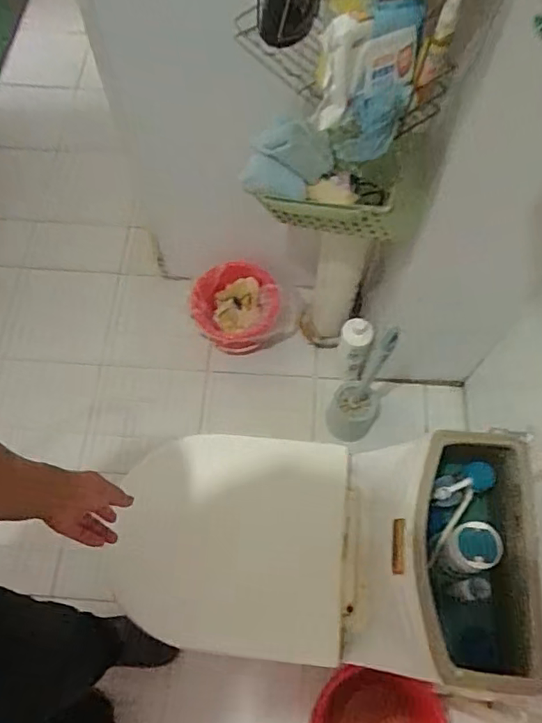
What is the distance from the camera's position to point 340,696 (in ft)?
3.896

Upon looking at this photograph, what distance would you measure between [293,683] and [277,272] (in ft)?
3.669

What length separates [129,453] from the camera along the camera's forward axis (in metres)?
1.577

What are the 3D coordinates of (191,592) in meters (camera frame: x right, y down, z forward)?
(-0.156, 0.451, 1.086)

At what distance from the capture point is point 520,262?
1.174 metres

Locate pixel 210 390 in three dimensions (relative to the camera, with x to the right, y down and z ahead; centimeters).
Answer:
(-17.4, 8.3, 158.7)

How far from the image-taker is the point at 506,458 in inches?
34.08

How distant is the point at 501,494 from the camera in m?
0.871

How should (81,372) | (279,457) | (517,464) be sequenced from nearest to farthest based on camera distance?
(517,464)
(279,457)
(81,372)

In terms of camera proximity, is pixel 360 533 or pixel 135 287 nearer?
pixel 360 533

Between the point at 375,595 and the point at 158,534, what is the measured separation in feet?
1.409

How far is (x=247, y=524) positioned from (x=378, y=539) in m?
0.254

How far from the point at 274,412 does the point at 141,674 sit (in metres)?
0.712

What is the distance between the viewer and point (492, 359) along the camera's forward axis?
142.2 centimetres

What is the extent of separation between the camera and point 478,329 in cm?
135.8

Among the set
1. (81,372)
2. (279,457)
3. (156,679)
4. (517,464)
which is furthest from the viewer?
(81,372)

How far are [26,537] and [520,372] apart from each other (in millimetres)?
1196

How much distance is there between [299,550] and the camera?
1.053m

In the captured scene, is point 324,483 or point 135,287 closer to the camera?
point 324,483

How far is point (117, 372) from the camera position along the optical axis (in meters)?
1.621

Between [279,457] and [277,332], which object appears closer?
[279,457]

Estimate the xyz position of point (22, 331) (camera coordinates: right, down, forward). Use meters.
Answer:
(-0.770, -0.094, 1.724)

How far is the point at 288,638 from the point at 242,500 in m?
0.266
